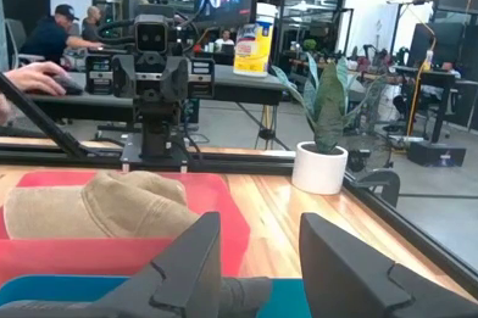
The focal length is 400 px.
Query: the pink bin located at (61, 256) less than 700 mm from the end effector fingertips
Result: yes
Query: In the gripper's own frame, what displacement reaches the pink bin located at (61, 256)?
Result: left 161 mm / down 151 mm / forward 209 mm
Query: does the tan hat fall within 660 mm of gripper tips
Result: yes
